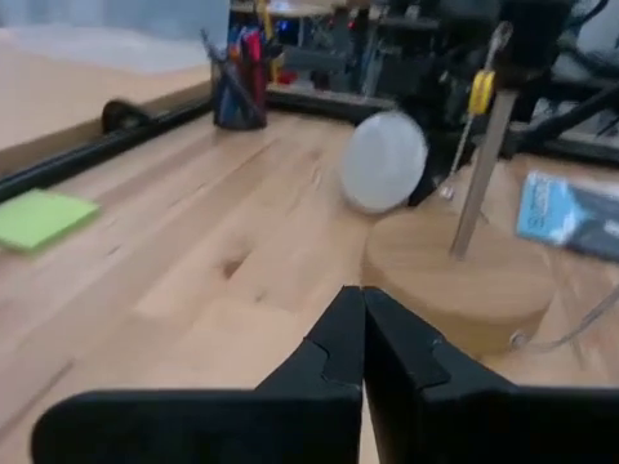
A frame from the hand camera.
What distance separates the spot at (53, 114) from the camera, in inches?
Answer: Roughly 21 inches.
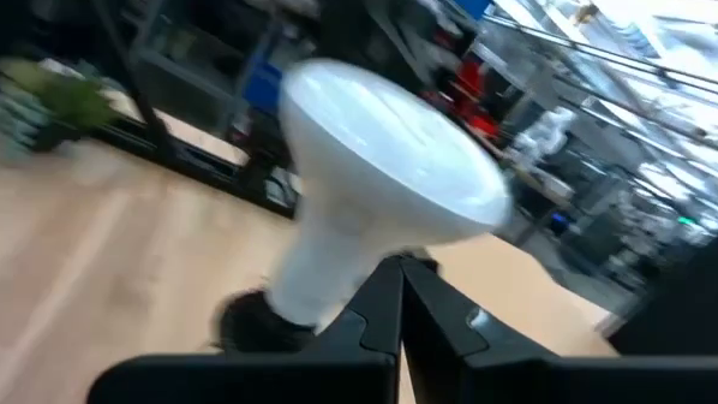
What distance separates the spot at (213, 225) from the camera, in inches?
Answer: Roughly 22 inches.
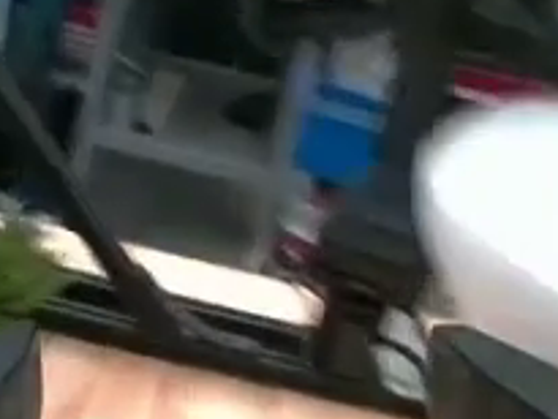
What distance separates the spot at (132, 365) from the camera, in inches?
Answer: Roughly 25 inches.
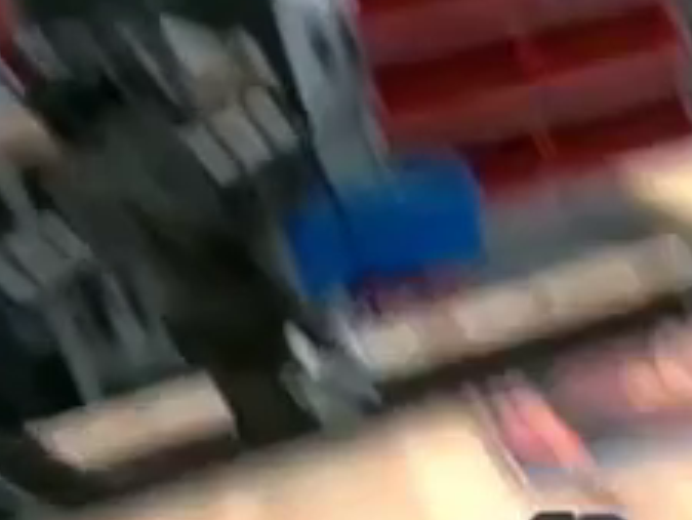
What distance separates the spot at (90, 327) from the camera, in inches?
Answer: Roughly 102 inches.
